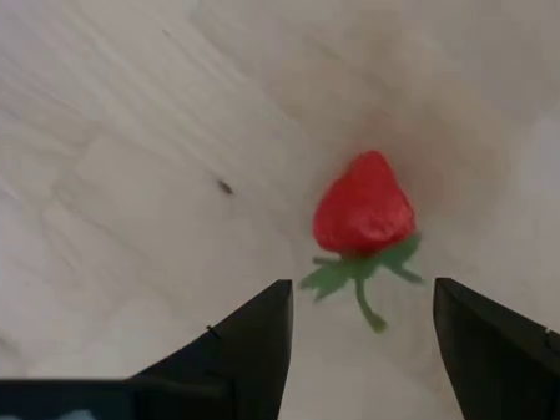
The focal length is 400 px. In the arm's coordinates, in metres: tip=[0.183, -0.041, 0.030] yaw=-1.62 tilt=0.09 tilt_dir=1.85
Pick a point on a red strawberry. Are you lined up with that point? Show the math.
Red strawberry: at (359, 207)
Where the gripper would land: (362, 263)
Offset right in the image ≈ -0.001 m
Offset up in the image ≈ 0.018 m
Image right, in the arm's axes = (cos(yaw), sin(yaw)) = (cos(-1.62), sin(-1.62)) = (-0.049, -0.999)
Image up, in the arm's axes = (-sin(yaw), cos(yaw)) = (0.999, -0.049)
Move = offset right · image right + offset up · image up = -0.001 · (-0.049, -0.999) + 0.018 · (0.999, -0.049) = (0.018, 0.000) m
Goal = tip + move = (0.183, -0.041) + (0.018, 0.000) = (0.201, -0.041) m
Length of the move = √(0.018² + 0.000²) = 0.018 m
Lined up (within 0.02 m)? 0.018 < 0.02, so yes
